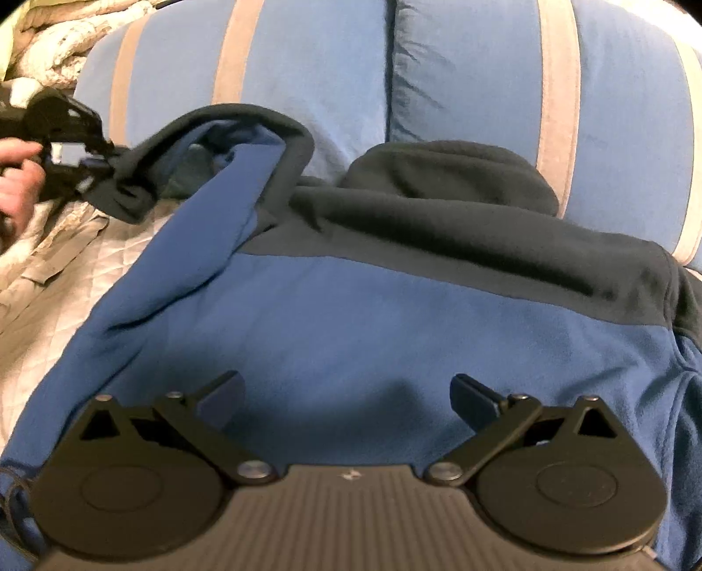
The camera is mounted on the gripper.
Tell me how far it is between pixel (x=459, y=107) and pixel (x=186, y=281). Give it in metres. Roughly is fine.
0.29

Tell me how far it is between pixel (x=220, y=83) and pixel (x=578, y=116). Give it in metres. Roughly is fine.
0.38

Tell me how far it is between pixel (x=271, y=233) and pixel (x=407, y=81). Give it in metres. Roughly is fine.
0.21

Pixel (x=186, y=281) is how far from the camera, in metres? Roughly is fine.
0.20

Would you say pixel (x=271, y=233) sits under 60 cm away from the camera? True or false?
true

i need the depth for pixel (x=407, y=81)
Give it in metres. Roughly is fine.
0.28

